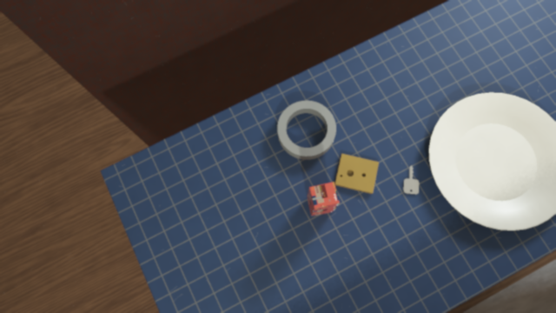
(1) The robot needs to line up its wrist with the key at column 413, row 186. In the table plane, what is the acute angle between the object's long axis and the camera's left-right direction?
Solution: 84 degrees
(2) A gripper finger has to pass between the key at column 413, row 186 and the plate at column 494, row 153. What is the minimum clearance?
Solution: 29 mm
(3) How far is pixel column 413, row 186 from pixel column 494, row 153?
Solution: 163 mm
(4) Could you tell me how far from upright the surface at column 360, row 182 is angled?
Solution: 89 degrees
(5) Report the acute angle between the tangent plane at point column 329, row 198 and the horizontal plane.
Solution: 0 degrees
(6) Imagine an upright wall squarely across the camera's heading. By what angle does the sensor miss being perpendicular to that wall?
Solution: 15 degrees
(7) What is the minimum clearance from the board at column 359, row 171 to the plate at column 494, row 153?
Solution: 88 mm
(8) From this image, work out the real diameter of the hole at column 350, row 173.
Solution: 12 mm
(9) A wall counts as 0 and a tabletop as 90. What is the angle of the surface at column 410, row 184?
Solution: 90 degrees
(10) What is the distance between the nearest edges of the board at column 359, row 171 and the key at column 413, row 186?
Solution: 51 mm
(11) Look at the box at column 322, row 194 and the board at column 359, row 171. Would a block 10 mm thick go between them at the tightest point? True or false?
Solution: true
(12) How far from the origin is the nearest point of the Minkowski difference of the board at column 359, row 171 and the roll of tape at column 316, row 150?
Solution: 24 mm
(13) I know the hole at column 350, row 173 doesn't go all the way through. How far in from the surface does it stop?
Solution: 7 mm
